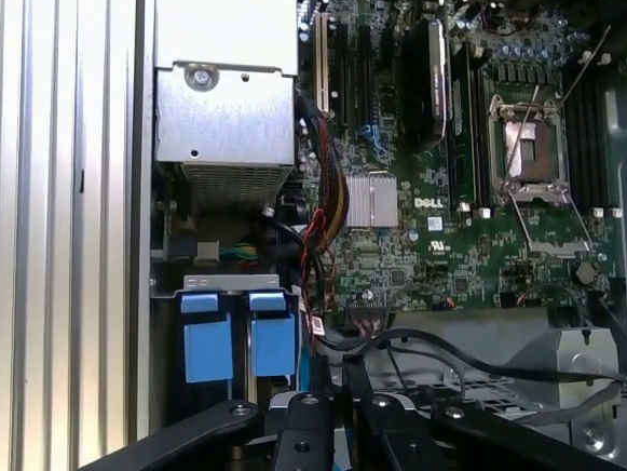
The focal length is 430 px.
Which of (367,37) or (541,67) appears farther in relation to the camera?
(541,67)

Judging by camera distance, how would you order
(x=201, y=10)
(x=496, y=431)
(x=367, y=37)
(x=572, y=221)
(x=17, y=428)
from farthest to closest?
(x=572, y=221)
(x=367, y=37)
(x=17, y=428)
(x=201, y=10)
(x=496, y=431)

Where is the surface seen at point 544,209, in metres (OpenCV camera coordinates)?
(0.211, -0.024, 0.396)

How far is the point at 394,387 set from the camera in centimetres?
35.4

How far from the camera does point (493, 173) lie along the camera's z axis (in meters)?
0.382

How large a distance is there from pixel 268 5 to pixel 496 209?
0.895 feet

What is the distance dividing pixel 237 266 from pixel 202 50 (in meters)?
0.128

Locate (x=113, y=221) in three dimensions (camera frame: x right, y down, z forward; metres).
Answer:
(-0.160, -0.011, 0.336)

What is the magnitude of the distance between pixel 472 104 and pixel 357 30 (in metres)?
0.117

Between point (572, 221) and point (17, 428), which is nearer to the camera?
point (17, 428)

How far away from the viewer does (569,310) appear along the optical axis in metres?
0.395

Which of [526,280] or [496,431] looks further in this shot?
[526,280]

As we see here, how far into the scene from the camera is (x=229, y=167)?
19.7cm

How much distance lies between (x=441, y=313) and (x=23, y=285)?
0.340 m

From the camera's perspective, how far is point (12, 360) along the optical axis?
308 millimetres

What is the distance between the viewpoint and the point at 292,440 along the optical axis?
8.8 cm

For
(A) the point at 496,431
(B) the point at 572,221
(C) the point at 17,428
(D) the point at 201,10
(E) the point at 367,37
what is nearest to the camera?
(A) the point at 496,431

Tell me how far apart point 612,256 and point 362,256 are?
0.250 meters

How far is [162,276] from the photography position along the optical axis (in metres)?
0.198

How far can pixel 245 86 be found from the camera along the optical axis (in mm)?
197

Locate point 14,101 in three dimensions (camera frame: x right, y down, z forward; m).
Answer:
(-0.234, -0.105, 0.325)

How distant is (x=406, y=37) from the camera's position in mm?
361

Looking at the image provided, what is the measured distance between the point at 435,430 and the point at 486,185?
0.316 metres
